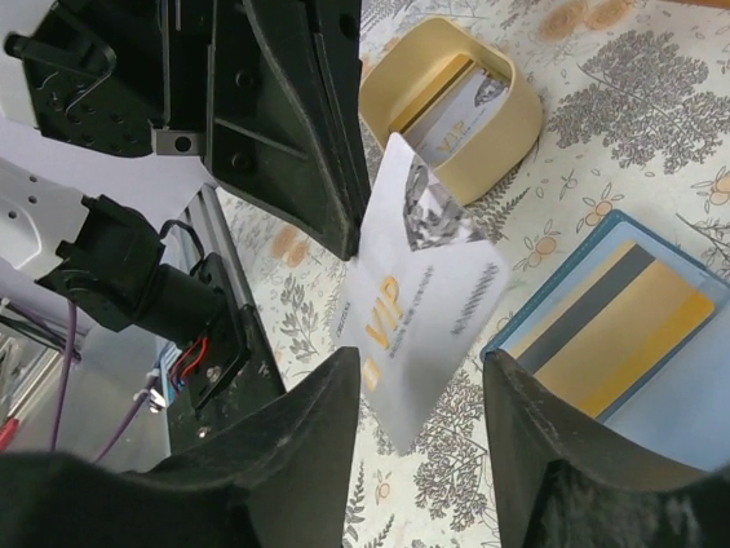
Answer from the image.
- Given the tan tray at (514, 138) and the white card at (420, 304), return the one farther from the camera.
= tan tray
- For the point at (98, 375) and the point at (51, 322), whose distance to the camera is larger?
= point at (51, 322)
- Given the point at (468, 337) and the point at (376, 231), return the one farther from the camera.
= point at (376, 231)
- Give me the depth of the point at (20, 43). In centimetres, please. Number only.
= 28.9
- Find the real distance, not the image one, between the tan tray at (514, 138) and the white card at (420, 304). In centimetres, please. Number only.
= 23.1
